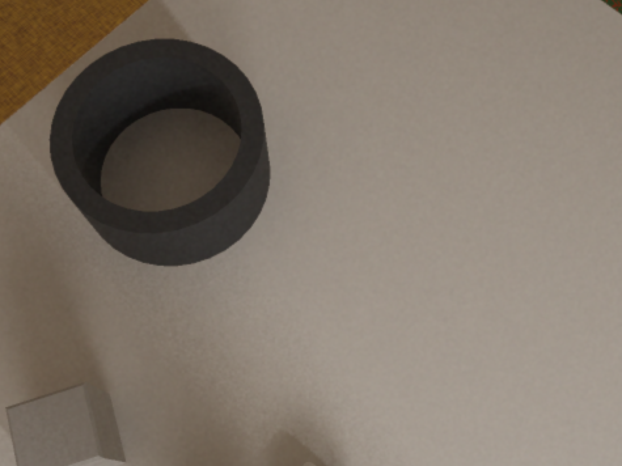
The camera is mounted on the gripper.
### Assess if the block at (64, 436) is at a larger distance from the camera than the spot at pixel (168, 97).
no

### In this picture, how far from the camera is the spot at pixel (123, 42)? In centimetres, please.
about 41 cm

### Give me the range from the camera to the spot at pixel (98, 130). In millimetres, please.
about 370 mm

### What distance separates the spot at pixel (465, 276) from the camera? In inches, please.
about 14 in

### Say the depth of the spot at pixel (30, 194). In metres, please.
about 0.38 m

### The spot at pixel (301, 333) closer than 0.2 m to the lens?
no

